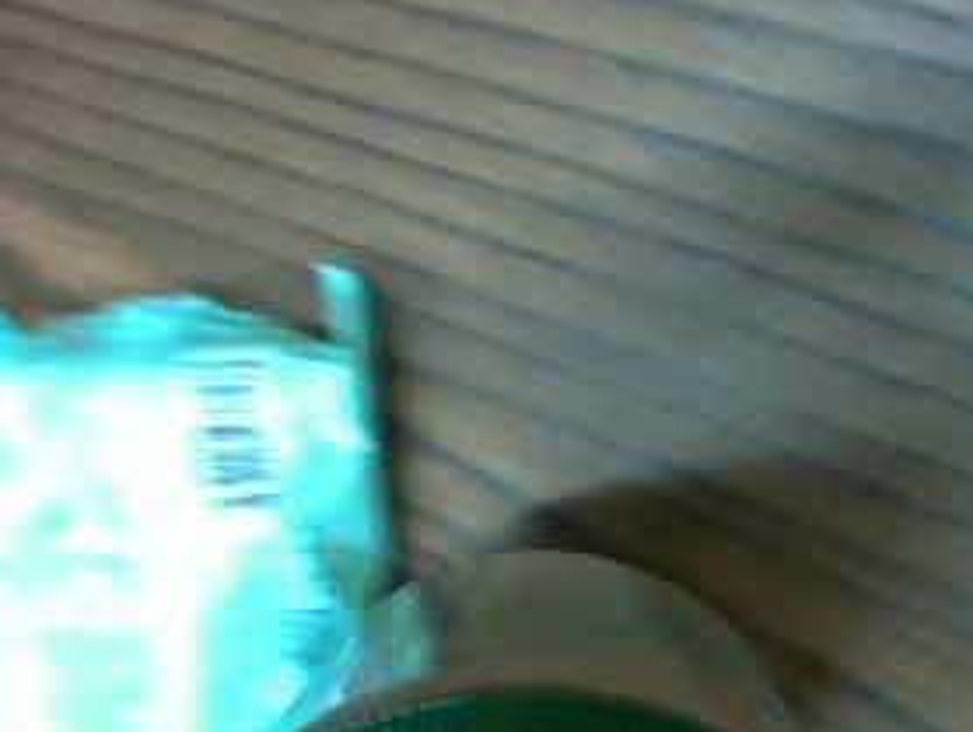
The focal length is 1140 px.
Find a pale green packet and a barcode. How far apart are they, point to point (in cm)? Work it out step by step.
Pale green packet: pixel (145, 439), depth ≈ 16.8 cm
Barcode: pixel (229, 376), depth ≈ 16.3 cm
Difference in the image plane ≈ 1.6 cm
Depth difference = 16.8 - 16.3 = 0.5 cm
Straight-line distance = √(difference in the image plane² + depth difference²) = √(1.6² + 0.5²) = 1.7 cm
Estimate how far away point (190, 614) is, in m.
0.17
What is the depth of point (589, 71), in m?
0.16
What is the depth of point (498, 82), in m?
0.17
